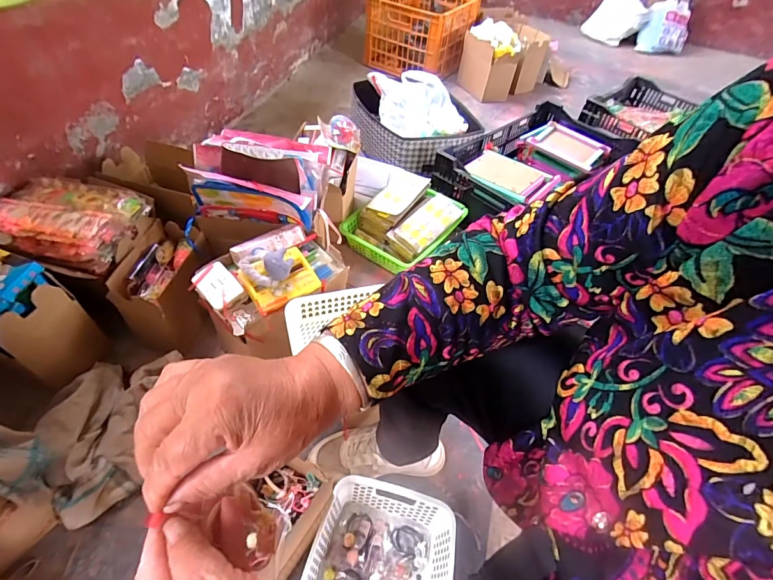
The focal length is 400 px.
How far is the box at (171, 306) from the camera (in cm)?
83.7
